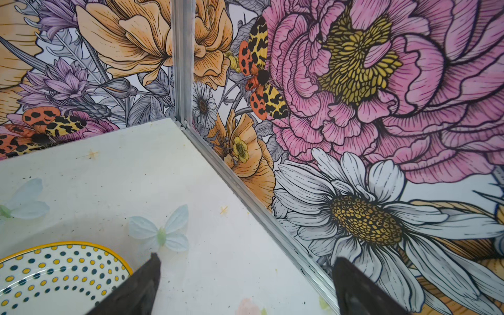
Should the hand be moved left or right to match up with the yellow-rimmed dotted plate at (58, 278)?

left

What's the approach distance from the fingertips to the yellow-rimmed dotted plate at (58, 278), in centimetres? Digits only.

8.0

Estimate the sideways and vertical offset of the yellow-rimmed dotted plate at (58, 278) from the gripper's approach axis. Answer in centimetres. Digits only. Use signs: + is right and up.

[-24.9, -13.9]

